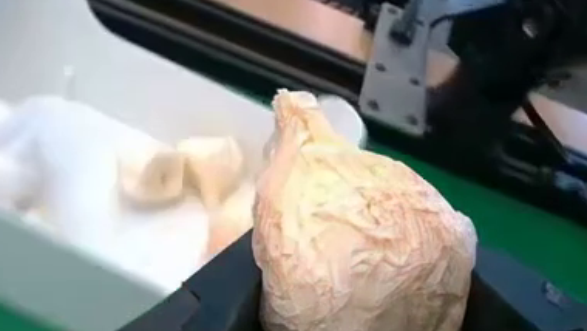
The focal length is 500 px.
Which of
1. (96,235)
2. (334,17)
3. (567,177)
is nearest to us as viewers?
(96,235)

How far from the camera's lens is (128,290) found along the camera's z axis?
16.0 centimetres

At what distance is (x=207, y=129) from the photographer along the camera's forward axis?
281 millimetres

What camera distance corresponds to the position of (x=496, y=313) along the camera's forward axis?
0.231 feet

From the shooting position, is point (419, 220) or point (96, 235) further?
point (96, 235)

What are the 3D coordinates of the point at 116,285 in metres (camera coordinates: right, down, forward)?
(-0.057, 0.038, 0.161)

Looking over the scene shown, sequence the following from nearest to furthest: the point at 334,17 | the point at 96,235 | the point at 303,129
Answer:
1. the point at 303,129
2. the point at 96,235
3. the point at 334,17

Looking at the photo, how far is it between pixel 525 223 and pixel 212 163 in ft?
0.73

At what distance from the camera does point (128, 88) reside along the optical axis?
0.28m

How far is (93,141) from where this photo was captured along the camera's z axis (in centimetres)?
28.4

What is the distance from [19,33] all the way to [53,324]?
0.483 ft

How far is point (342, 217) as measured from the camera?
0.08 meters

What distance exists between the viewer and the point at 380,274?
0.07 meters

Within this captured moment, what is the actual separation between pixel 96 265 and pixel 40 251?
2.3 cm

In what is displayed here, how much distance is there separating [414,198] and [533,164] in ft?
1.07

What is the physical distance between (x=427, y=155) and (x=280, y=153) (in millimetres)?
280

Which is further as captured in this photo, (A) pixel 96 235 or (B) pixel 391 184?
(A) pixel 96 235

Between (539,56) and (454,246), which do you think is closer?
(454,246)

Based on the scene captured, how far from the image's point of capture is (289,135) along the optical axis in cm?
9.7

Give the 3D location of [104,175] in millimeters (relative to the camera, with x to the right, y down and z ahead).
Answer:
(-102, 5, 271)

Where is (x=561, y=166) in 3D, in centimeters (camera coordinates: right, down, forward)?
(20.1, 0.1, 37.0)

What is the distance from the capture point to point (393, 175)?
8.5 cm

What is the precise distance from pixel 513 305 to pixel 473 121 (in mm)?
303
